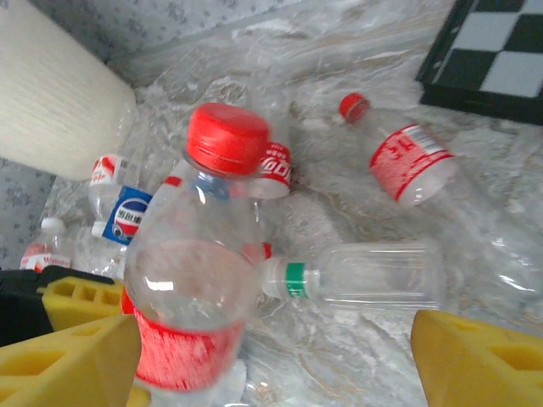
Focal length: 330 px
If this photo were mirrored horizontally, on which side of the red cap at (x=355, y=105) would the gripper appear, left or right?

right

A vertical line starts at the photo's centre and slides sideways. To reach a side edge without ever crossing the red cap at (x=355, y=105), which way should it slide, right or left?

left

